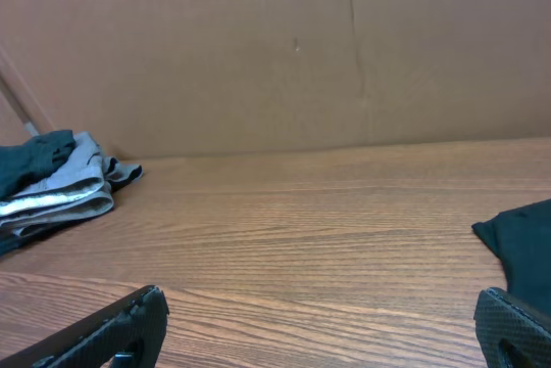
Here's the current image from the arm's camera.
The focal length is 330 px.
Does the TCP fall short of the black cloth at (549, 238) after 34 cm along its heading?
No.

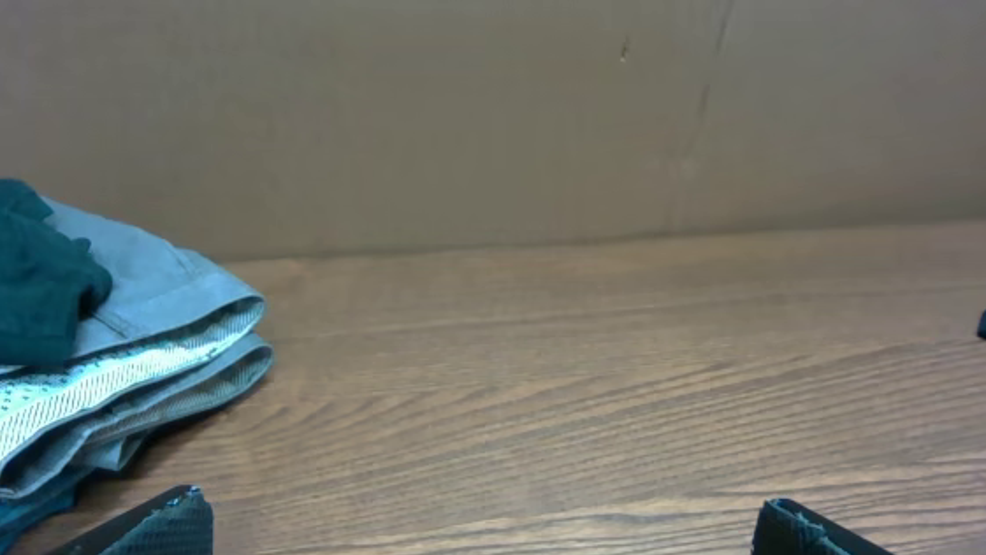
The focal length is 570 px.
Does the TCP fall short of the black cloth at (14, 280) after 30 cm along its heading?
No.

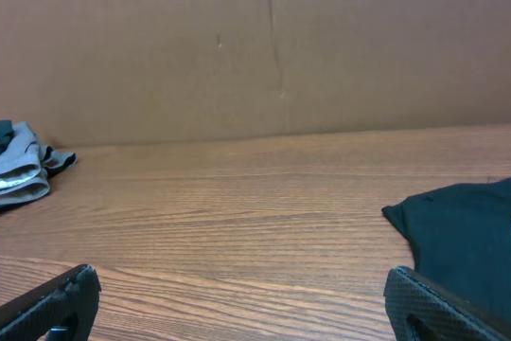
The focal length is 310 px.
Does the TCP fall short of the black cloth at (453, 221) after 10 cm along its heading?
Yes.

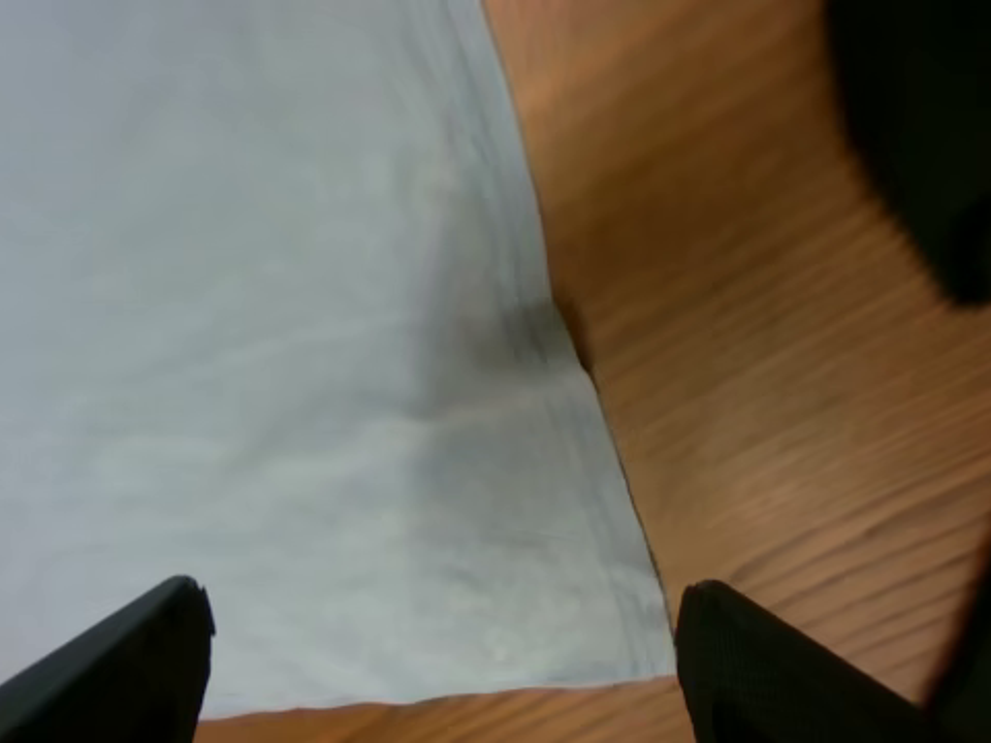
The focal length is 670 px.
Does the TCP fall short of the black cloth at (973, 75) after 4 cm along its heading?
Yes.

